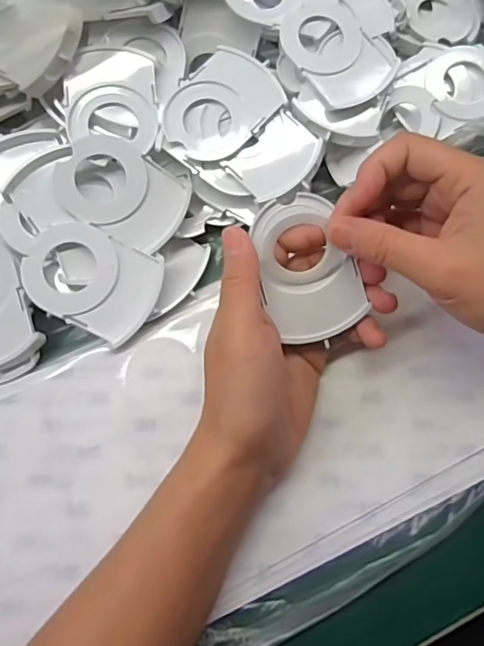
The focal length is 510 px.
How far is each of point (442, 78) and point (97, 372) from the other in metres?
0.287

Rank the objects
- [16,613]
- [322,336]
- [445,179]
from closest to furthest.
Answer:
[445,179]
[322,336]
[16,613]

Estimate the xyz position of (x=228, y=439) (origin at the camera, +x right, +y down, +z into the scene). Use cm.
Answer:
(-0.4, 4.7, 25.0)

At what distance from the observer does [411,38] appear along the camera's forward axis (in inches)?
12.64

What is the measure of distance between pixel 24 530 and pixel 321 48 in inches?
12.67

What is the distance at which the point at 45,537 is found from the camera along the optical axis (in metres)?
0.314

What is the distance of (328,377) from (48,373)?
0.539 ft

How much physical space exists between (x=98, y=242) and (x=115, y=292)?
32 millimetres

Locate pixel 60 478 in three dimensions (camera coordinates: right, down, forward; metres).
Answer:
(-0.095, 0.076, 0.318)

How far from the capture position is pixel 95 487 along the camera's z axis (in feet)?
1.032

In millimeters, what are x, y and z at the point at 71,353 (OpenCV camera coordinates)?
(-99, 12, 334)

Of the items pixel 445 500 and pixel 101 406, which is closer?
pixel 445 500

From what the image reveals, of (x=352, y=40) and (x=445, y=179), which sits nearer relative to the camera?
(x=445, y=179)

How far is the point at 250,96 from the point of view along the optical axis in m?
0.301

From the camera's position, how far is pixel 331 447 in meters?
0.299

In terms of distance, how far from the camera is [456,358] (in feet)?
0.973

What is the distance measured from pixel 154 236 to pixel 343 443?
6.41 inches

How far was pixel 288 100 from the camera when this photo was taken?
303 mm

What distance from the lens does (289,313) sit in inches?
10.83

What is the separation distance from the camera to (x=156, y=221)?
32.1 centimetres

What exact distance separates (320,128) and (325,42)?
0.059 m

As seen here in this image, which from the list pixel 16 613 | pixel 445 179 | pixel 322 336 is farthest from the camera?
pixel 16 613
